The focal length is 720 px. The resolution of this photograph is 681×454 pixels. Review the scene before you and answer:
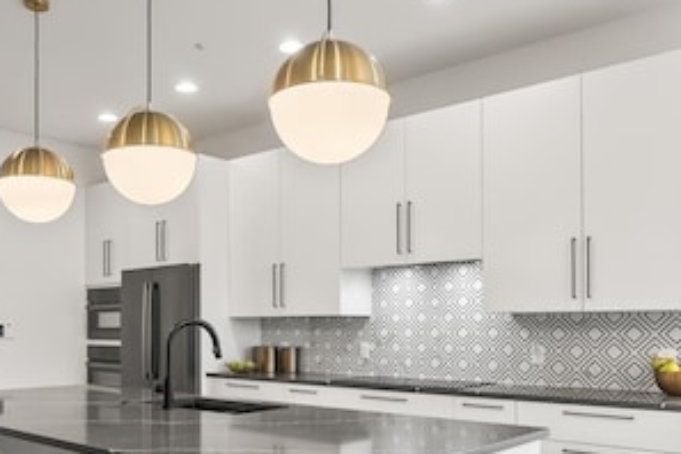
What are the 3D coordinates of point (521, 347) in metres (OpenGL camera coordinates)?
(1.07, -0.74, -4.40)

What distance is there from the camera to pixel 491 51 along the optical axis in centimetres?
472

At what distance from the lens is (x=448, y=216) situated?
4418 mm

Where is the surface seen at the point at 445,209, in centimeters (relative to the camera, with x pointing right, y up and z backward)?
(61, 8, -444)

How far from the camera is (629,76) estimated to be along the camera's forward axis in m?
3.91

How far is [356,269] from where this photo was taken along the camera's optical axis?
4.97m

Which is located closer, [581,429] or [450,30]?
[581,429]

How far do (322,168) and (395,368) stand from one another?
1.45 meters

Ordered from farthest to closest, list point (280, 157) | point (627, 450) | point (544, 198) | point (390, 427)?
point (280, 157), point (544, 198), point (627, 450), point (390, 427)

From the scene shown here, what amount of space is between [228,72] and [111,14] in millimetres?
1070

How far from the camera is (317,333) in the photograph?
5363 mm

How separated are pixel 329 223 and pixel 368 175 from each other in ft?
1.41

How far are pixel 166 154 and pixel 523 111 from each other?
7.08ft

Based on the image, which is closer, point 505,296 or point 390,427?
point 390,427

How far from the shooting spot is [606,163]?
3909 mm

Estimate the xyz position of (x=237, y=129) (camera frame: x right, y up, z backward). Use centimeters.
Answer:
(-90, 81, -626)

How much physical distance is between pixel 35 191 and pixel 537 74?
2966 mm

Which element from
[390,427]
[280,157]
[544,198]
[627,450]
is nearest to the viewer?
[390,427]

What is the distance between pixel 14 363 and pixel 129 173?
367 cm

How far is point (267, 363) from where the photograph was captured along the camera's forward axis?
17.2 feet

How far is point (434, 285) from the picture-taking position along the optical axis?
4816mm

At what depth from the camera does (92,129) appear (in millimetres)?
6071

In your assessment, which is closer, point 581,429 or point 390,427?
point 390,427
